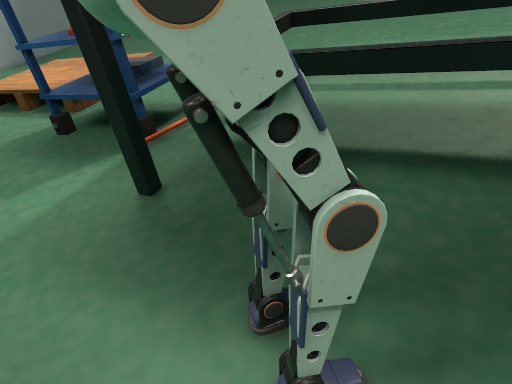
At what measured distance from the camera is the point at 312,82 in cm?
219.2

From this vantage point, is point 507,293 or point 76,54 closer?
point 507,293

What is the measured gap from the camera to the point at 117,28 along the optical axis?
366 millimetres

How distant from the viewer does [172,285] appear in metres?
1.01

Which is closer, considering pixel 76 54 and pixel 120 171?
pixel 120 171

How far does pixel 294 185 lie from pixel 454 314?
1.824 feet

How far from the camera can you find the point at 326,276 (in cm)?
50.2

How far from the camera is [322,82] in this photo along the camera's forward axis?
2161 mm

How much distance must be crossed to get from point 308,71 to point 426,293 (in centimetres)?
83.8

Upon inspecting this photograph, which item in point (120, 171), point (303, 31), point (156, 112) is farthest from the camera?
point (303, 31)

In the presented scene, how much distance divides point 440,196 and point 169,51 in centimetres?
100.1

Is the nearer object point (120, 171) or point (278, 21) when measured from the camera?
point (120, 171)

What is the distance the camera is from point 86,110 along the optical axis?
2.54 metres

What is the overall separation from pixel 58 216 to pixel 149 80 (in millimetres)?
846

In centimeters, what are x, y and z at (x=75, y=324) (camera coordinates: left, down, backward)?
(44.0, 32.3, -95.2)

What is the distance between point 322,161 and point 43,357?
0.82m

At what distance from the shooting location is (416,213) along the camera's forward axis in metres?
1.07

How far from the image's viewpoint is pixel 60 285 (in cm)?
108.7

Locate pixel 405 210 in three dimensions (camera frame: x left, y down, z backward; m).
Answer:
(-0.418, 0.052, -1.092)

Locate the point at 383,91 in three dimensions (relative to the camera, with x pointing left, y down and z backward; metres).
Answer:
(-0.614, -0.484, -1.882)

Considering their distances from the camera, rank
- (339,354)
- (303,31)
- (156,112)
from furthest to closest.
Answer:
(303,31) > (156,112) > (339,354)

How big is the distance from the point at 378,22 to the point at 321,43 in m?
0.63

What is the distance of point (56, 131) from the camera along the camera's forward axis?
7.264ft
